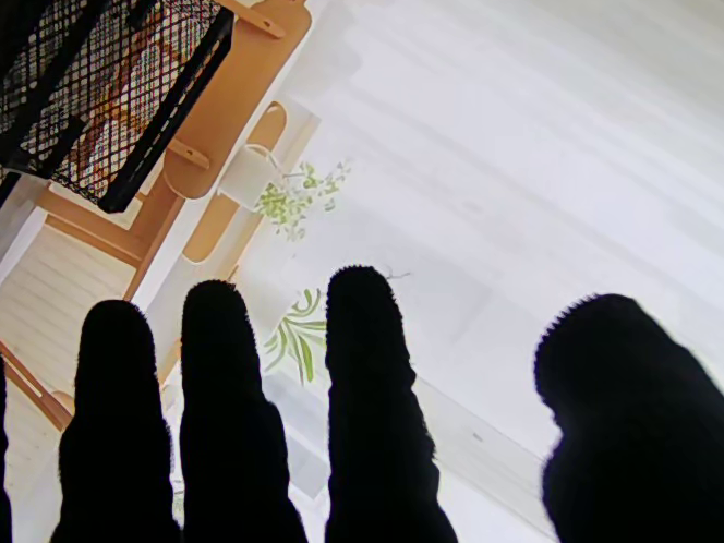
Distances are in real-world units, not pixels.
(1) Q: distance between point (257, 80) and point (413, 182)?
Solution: 5.8 inches
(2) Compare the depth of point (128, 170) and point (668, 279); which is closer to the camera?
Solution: point (128, 170)
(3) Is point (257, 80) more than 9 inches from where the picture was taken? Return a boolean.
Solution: true
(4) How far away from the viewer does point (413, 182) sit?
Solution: 18.3 inches
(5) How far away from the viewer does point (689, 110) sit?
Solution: 18.5 inches
